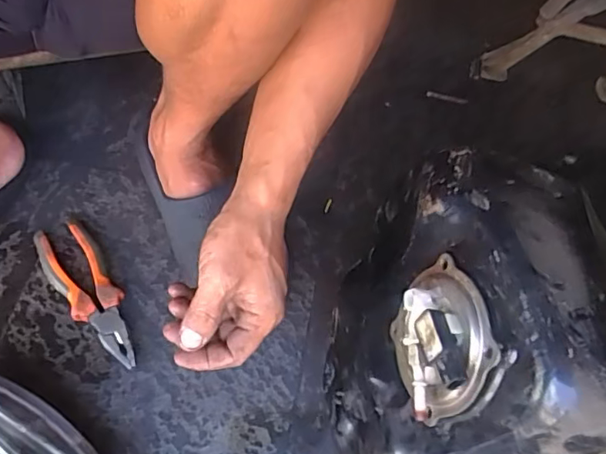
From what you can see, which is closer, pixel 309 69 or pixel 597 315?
pixel 597 315

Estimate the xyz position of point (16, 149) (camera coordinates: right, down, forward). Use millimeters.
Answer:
(-310, -84, 547)

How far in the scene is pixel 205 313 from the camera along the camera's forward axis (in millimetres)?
363

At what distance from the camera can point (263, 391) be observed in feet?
1.709

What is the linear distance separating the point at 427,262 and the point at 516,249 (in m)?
0.066

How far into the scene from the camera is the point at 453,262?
1.107 feet

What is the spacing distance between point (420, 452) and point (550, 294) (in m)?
0.131

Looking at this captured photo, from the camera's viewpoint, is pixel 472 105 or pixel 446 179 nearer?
pixel 446 179

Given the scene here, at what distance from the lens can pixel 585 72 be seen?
78.9 cm

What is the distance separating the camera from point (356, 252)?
60.5 cm

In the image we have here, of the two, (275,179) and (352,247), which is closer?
(275,179)

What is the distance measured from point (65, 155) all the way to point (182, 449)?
360 millimetres

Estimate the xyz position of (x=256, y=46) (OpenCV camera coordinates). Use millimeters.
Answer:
(-33, -125, 363)

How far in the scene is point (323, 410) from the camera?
1.713 ft

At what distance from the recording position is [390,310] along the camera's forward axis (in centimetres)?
39.7

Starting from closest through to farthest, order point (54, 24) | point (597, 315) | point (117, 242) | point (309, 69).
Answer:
point (597, 315), point (309, 69), point (54, 24), point (117, 242)

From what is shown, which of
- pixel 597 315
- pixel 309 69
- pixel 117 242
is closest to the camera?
pixel 597 315

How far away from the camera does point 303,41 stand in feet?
1.336

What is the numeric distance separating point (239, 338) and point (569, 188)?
251 millimetres

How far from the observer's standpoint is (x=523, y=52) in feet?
2.395

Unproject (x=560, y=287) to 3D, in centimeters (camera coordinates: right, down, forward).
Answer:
(13.8, 3.2, 30.2)

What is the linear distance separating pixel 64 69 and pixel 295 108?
0.426 metres

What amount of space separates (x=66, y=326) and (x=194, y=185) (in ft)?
0.627
